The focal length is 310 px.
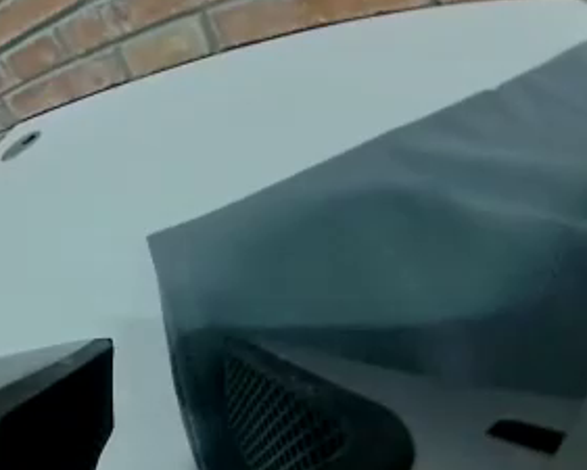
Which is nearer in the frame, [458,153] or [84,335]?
[84,335]

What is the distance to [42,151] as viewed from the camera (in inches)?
10.57

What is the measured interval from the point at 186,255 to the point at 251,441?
80 mm

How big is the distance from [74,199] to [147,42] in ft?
0.744

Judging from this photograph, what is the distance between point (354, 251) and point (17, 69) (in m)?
0.490

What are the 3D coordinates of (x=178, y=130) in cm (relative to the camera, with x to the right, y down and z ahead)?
(-9.1, -8.6, 23.6)

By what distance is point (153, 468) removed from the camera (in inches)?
3.83

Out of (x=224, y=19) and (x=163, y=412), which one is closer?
(x=163, y=412)

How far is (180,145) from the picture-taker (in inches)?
8.79

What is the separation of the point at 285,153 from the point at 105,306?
13.9 centimetres

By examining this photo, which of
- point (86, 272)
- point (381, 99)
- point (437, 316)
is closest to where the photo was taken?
point (437, 316)

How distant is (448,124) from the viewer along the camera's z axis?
191 millimetres

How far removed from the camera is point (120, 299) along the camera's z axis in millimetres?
145

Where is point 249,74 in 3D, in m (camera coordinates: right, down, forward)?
(-0.034, -0.152, 0.275)

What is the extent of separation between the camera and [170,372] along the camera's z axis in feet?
0.397

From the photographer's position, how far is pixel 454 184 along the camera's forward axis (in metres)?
0.165

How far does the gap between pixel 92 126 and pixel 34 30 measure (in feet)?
0.587

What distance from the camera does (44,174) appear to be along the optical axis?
236 millimetres

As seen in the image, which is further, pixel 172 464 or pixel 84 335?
pixel 84 335

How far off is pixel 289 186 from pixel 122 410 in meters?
0.127

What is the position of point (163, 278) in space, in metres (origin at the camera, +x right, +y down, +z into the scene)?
(-0.059, 0.022, 0.139)

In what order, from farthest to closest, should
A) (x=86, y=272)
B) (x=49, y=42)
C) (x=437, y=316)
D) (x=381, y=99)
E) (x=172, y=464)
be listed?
(x=49, y=42) > (x=381, y=99) > (x=86, y=272) > (x=437, y=316) > (x=172, y=464)

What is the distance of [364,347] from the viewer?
123mm
